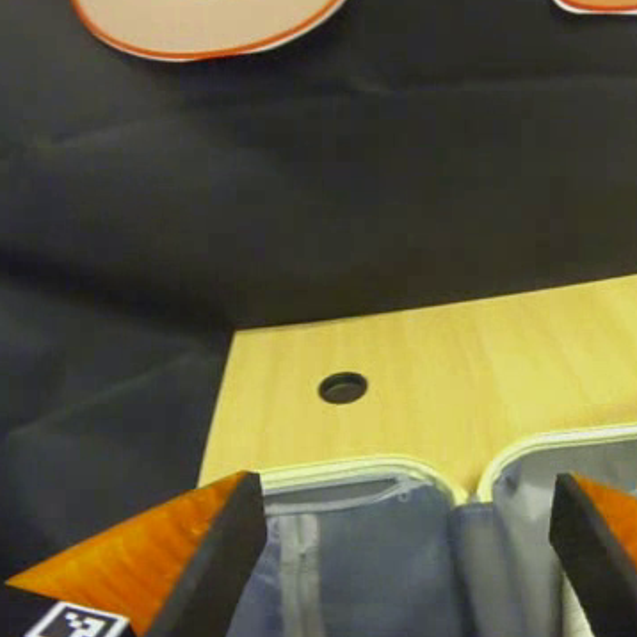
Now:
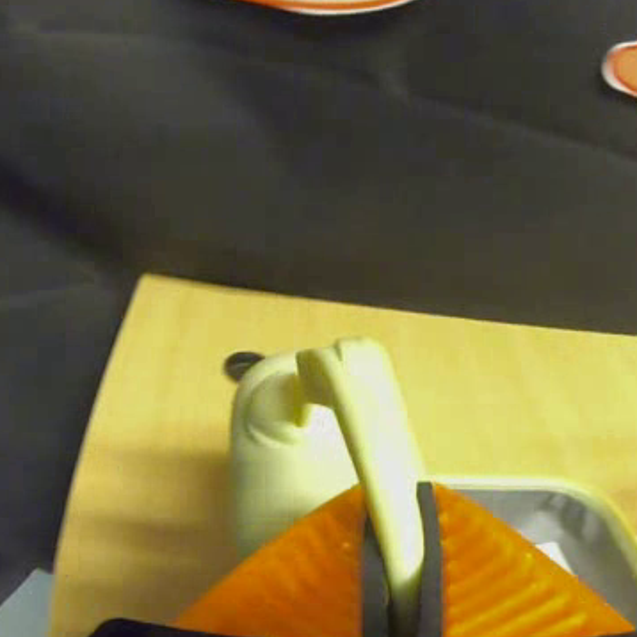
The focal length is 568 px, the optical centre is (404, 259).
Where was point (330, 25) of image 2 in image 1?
[287, 54]
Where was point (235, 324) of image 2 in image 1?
[324, 352]
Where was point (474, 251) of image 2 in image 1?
[528, 217]
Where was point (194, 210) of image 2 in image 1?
[254, 256]
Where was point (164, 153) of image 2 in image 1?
[205, 213]
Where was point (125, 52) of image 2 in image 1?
[131, 137]
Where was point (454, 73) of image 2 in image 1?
[418, 56]
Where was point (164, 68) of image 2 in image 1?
[169, 139]
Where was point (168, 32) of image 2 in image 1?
[157, 108]
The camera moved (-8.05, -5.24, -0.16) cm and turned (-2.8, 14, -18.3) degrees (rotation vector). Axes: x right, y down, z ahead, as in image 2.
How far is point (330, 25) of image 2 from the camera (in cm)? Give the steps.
In image 1: (287, 54)
Lens distortion: too large to triangulate
Depth by eye ~ 44.6 cm
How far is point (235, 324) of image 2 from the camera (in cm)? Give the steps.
In image 1: (324, 352)
Lens distortion: too large to triangulate
Depth by eye ~ 66.2 cm
